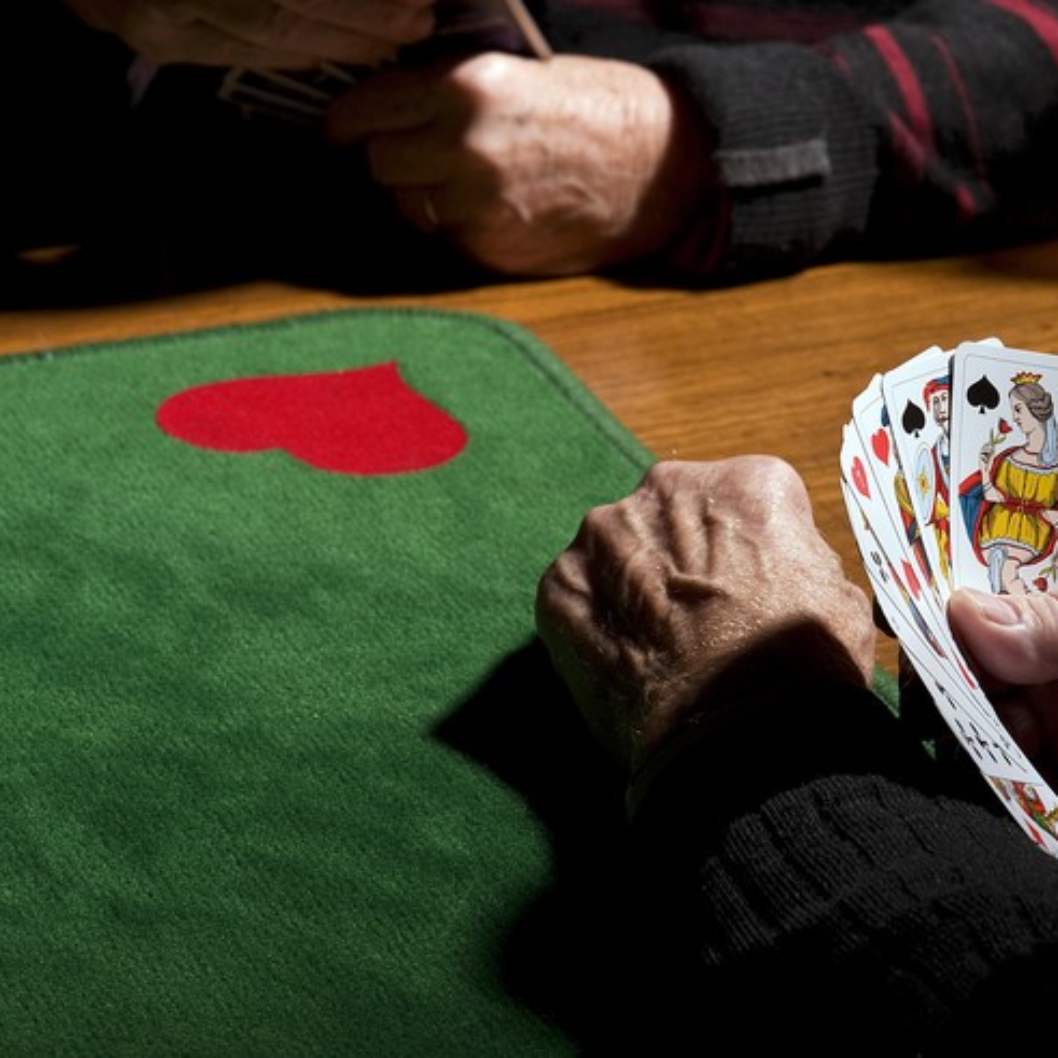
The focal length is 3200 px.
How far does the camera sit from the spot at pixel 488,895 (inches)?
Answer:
42.0 in.
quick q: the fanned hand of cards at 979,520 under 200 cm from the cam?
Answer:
Yes.
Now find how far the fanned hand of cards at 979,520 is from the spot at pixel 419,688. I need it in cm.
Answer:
24.4 cm.
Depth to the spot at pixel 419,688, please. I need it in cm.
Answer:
118.5 cm.
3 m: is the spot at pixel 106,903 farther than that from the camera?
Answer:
No.
